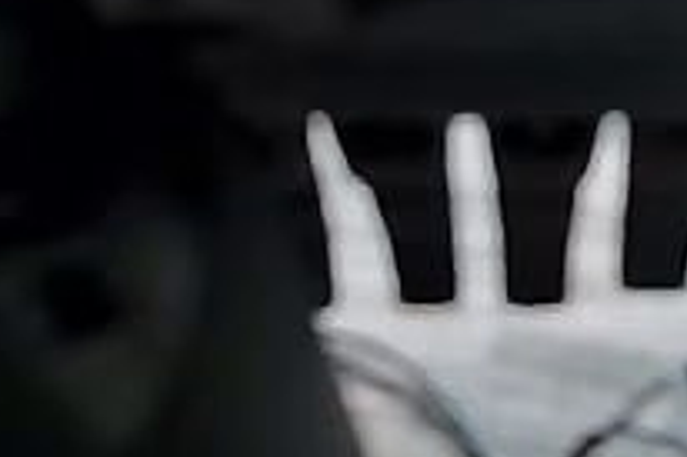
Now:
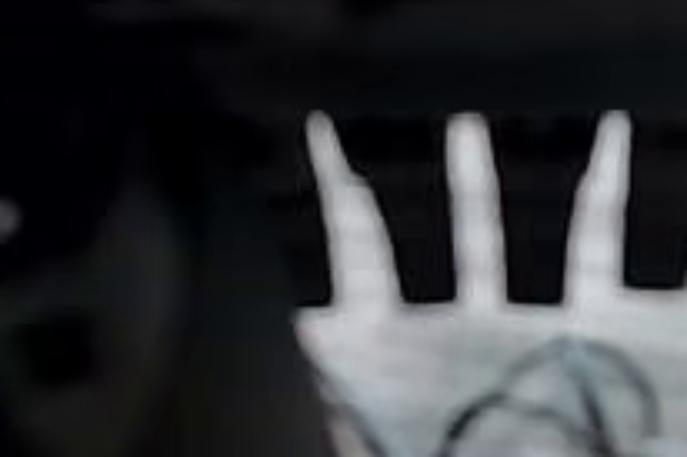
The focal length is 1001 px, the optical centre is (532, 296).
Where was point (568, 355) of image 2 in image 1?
out of view
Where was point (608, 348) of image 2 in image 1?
out of view
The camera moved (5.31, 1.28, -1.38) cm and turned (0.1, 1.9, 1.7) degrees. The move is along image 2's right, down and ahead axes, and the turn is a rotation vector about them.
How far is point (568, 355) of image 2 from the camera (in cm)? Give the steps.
In image 1: out of view, so can't triangulate
Depth: about 61.1 cm
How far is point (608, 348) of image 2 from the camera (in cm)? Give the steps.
In image 1: out of view, so can't triangulate
Depth: about 60.9 cm
